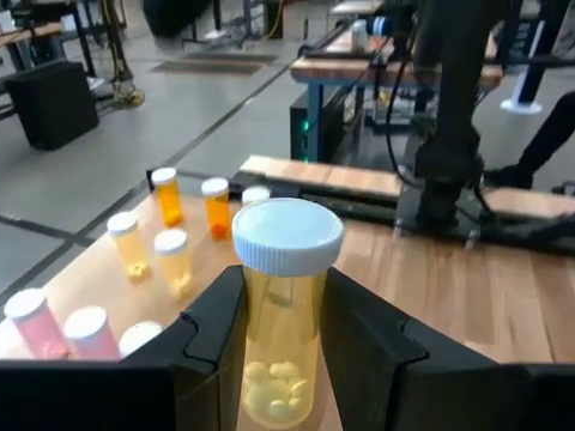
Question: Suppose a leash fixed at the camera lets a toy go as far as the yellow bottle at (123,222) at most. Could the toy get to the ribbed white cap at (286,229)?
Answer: Yes.

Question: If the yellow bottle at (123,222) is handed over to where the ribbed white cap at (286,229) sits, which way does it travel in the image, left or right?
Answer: Right.

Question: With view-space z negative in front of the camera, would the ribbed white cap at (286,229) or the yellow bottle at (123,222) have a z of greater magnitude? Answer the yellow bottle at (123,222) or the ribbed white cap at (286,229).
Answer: The yellow bottle.

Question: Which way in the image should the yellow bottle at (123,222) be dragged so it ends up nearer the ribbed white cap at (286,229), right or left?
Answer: Right.

